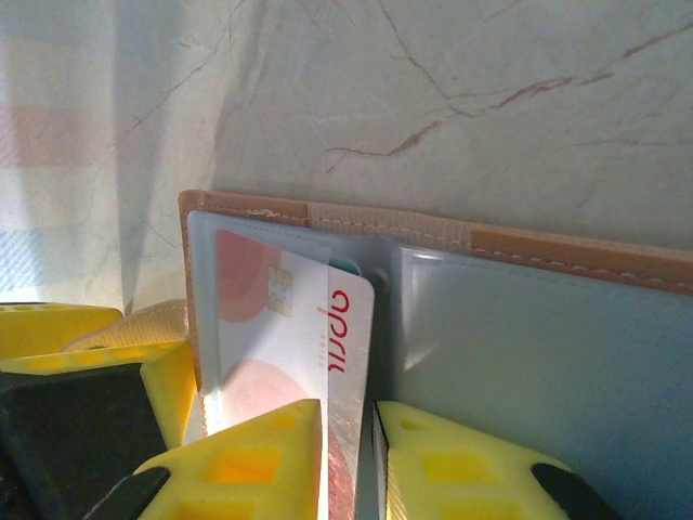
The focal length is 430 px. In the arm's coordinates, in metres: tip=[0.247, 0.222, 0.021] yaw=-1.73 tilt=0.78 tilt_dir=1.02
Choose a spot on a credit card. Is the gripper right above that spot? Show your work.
Credit card: at (284, 308)
Spot straight below the gripper: (351, 420)
Offset right in the picture ≈ -0.021 m
Offset up in the picture ≈ 0.022 m
Picture right, in the arm's axes = (cos(yaw), sin(yaw)) = (cos(-1.73), sin(-1.73)) = (-0.159, -0.987)
Picture up, in the arm's axes = (-sin(yaw), cos(yaw)) = (0.987, -0.159)
Move = offset right × picture right + offset up × picture up = -0.021 × (-0.159, -0.987) + 0.022 × (0.987, -0.159) = (0.025, 0.017) m
Target = tip + move = (0.247, 0.222) + (0.025, 0.017) = (0.272, 0.239) m
Length of the move = √(0.025² + 0.017²) = 0.030 m
Lined up (within 0.02 m)? 0.030 ≥ 0.02, so no
